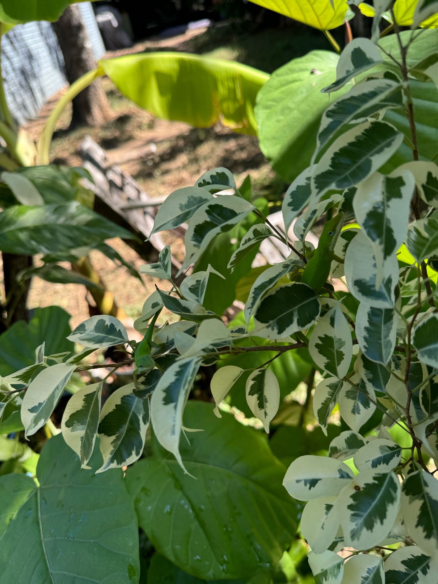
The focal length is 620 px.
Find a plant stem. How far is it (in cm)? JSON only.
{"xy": [59, 111], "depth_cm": 170.3}
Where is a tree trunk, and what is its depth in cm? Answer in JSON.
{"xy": [80, 66], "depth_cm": 429.8}
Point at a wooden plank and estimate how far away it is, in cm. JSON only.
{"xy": [122, 201], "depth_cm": 204.3}
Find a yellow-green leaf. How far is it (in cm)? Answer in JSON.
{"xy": [190, 87], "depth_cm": 168.7}
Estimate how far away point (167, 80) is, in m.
1.696
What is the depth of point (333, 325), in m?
0.830
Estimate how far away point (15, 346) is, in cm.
133.9
